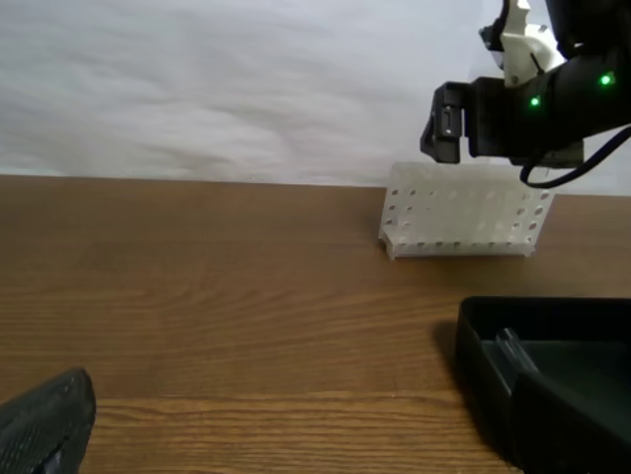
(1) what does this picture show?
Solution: A wooden tabletop with a black robot arm, a whitish perforated rack and a black tray on it, in front of a white backdrop.
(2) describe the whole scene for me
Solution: A brown wood-grain table runs up to a plain white backing that looks like a wrinkled sheet. At the upper right, a dark robot arm with small green lights and a cable reaches in front of a pale holder with holes in it. A black tray with a small clear item inside sits at the lower right, and a dark gripper finger pokes in at the lower left.
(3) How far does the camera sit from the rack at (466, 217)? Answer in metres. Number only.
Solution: 0.473
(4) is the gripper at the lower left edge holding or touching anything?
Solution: No, nothing can be seen in its grip or against it.
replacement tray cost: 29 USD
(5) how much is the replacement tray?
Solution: 29 USD
